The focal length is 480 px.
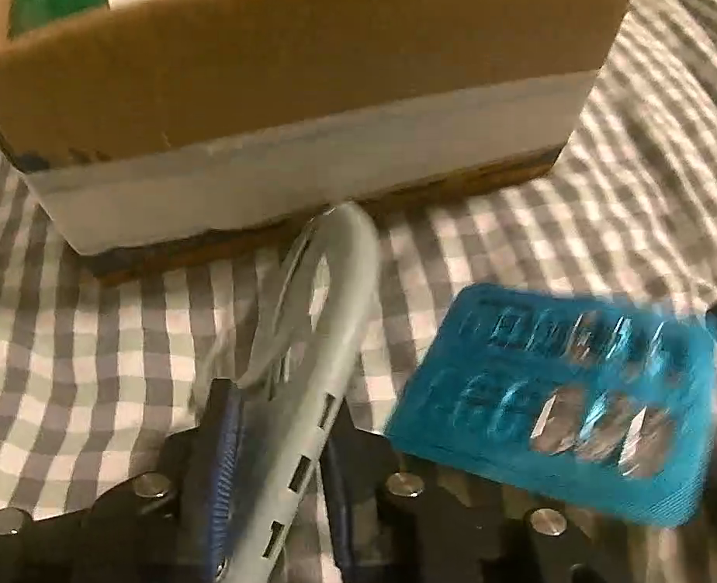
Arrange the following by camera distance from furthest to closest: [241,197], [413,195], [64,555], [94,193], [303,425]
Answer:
[413,195] > [241,197] > [94,193] > [303,425] > [64,555]

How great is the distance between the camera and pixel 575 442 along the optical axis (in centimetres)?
10.8

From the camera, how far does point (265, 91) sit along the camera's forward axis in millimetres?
112

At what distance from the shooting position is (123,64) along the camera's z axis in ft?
0.297

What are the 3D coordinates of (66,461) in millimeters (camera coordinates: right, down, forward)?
(-86, 54, 119)

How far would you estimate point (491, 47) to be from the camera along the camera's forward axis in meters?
0.127

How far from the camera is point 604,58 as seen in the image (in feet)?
0.487

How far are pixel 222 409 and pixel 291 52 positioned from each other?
3.36 inches

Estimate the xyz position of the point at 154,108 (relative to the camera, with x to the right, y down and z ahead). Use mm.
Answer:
(-49, -45, 104)

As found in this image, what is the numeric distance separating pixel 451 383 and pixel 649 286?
0.099 m

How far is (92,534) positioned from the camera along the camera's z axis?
0.196ft

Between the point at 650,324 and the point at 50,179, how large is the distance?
173 mm

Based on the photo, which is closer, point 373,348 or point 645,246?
point 373,348

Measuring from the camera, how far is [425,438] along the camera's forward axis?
0.435 feet

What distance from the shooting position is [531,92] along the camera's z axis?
151 mm

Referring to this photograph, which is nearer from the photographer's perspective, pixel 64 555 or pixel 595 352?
pixel 64 555

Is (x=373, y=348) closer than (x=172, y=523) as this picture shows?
No

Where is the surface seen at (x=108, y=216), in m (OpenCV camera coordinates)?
(-0.076, -0.023, 0.130)

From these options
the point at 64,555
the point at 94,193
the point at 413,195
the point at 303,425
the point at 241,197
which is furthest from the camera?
the point at 413,195

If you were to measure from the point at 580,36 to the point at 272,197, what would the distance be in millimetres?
121

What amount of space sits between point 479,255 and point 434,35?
0.087 m

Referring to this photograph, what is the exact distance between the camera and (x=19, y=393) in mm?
128

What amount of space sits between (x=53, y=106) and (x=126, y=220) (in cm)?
4.8
